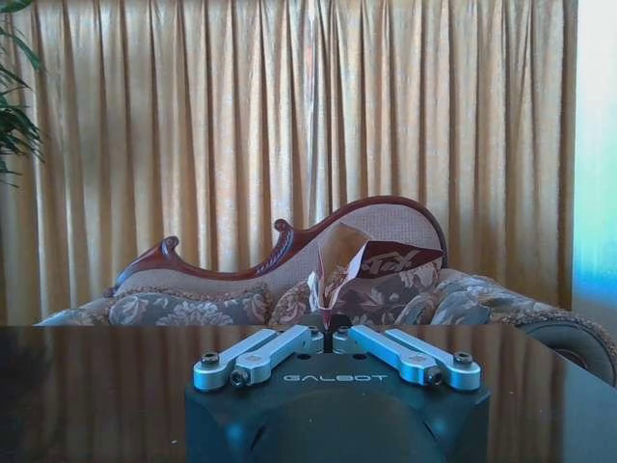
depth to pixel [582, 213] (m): 1.91
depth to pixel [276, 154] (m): 2.37
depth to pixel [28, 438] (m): 0.37
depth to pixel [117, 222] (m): 2.46
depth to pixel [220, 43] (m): 2.35
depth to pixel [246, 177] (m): 2.40
